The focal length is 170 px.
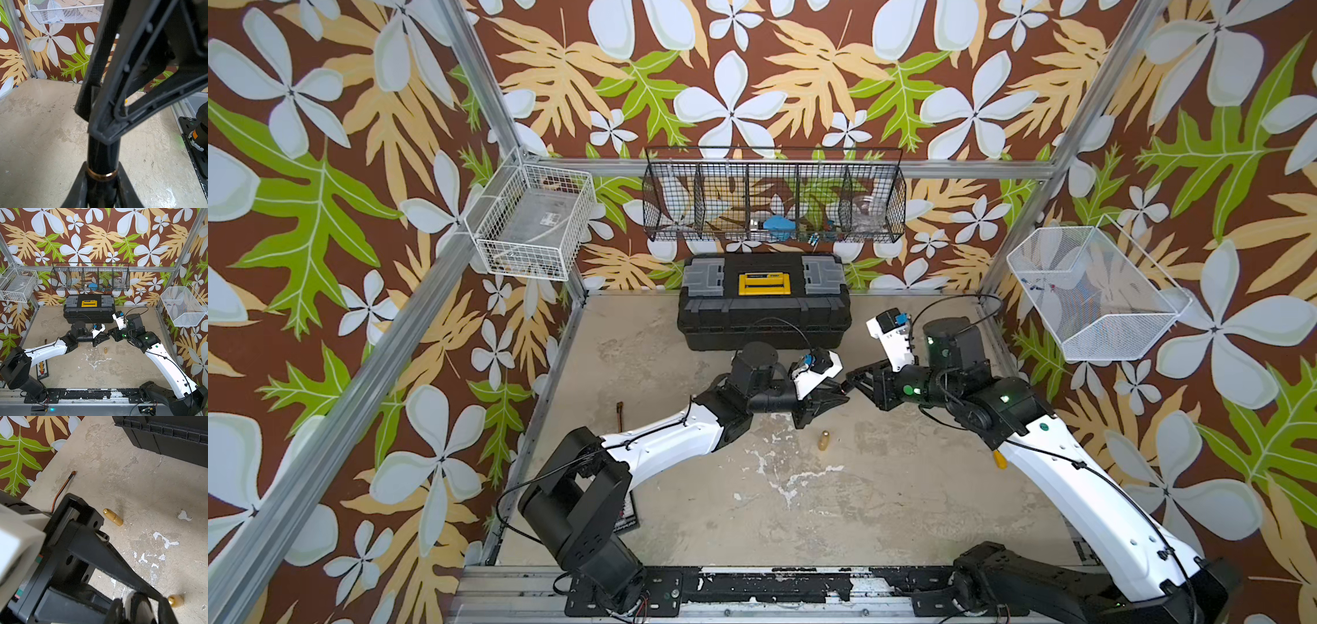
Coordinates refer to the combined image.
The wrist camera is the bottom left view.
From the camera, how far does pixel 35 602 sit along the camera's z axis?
13.5 centimetres

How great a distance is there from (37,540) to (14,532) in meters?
0.016

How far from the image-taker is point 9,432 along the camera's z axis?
0.645 meters

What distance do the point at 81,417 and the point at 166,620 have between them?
2.791ft

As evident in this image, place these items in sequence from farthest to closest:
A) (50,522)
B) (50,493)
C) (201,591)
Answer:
(50,493) > (201,591) > (50,522)

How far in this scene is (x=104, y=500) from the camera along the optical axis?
19.76 inches

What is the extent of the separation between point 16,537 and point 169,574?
0.329 metres

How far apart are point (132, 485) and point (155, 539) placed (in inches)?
6.31

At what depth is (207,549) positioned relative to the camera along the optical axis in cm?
31.2

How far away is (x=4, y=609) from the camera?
0.464ft

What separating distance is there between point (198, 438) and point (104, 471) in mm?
308

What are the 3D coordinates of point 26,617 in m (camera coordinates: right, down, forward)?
(-0.050, 0.061, 0.133)

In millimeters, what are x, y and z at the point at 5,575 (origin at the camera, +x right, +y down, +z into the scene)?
(-35, 19, 74)

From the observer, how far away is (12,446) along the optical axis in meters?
0.669

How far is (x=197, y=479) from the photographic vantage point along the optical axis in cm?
37.0

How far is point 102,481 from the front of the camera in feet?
1.753

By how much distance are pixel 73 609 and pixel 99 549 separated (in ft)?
0.135

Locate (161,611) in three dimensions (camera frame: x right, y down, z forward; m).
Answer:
(0.028, 0.040, 0.080)

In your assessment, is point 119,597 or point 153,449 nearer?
point 119,597

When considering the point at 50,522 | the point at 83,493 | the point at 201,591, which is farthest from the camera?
the point at 83,493

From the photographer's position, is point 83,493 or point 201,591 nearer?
point 201,591

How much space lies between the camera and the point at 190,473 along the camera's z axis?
385 mm
